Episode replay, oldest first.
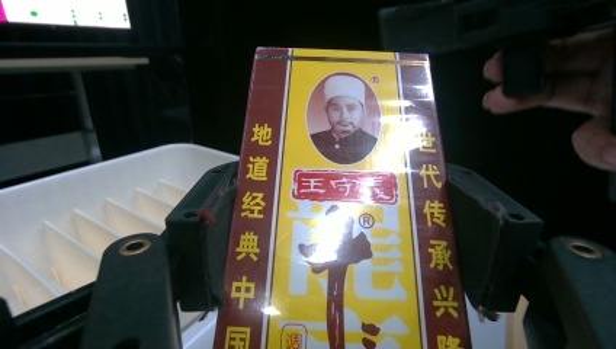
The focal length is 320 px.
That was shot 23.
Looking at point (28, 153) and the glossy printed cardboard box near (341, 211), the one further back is point (28, 153).
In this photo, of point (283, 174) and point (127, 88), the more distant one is point (127, 88).
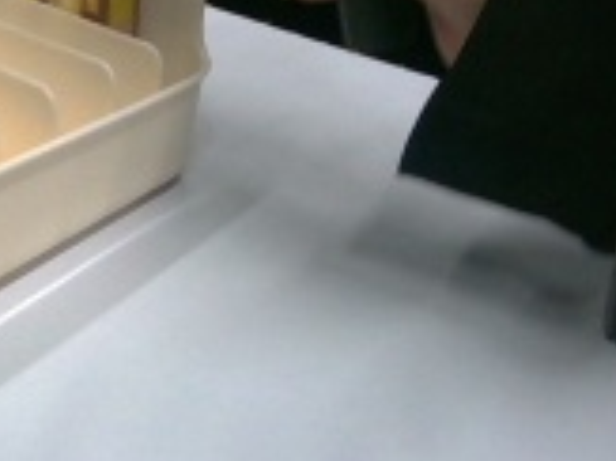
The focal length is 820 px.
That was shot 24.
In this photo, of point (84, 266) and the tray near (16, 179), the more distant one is point (84, 266).
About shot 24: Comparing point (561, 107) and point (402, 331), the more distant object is point (402, 331).
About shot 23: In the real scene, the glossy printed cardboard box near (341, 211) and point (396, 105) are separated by 0.04 meters, point to point.
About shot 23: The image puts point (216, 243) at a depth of 0.07 meters.
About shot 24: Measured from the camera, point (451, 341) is 0.28 meters away.
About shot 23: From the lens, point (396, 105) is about 0.09 meters away.
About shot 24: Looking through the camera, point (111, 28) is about 0.31 meters away.
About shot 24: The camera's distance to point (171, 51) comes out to 0.32 meters.
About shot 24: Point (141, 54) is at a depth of 0.28 meters.
